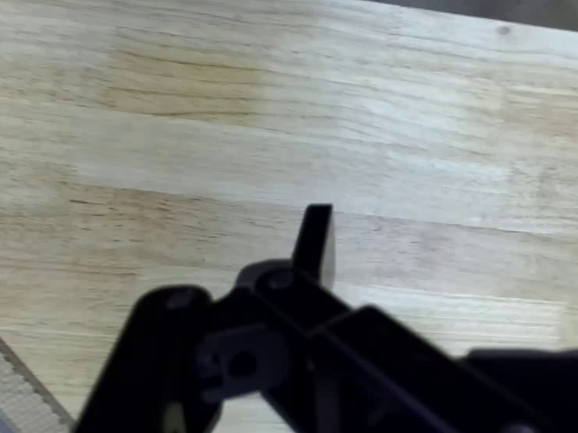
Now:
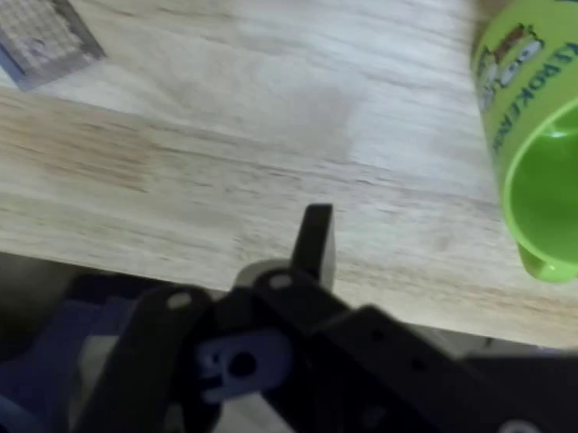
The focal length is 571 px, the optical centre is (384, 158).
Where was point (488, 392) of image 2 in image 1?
on the gripper
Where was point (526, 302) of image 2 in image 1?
out of view
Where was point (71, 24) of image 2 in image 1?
out of view
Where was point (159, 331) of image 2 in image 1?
on the gripper
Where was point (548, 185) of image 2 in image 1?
out of view
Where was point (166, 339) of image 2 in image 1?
on the gripper
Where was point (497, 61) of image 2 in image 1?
out of view
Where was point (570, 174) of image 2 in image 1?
out of view
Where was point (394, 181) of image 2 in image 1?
out of view
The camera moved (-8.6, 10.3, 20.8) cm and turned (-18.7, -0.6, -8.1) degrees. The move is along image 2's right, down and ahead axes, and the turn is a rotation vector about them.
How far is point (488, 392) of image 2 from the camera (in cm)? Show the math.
Same point in image 1: it moves with the camera, so can't triangulate
Depth ≈ 7.7 cm
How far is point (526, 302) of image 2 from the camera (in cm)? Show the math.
Same point in image 1: out of view, so can't triangulate
Depth ≈ 37.2 cm
